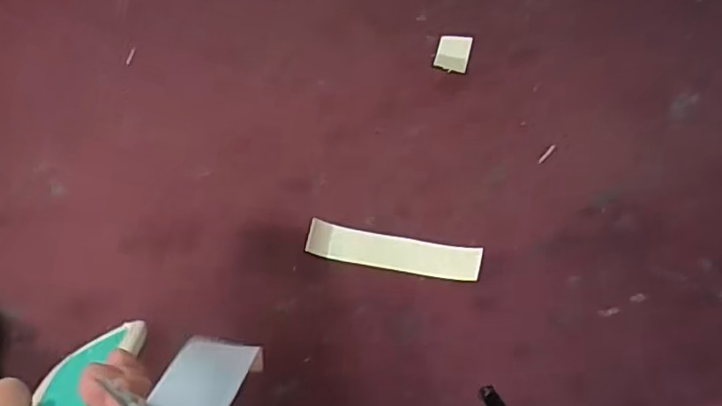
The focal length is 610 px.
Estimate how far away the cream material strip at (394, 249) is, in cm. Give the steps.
Endpoints: (306, 236), (480, 266)
Physical span ≈ 12.5 cm
Span in the image = √((480 − 306)² + (266 − 236)²) = 177 px
Distance = focal length × physical span ÷ span in the image = 610 × 12.5 ÷ 177 = 43.1 cm
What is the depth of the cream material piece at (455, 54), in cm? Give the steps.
Endpoints: (457, 35), (448, 72)
Physical span ≈ 3.2 cm
Span in the image = √((457 − 448)² + (72 − 35)²) = 38 px
Distance = focal length × physical span ÷ span in the image = 610 × 3.2 ÷ 38 = 51.4 cm
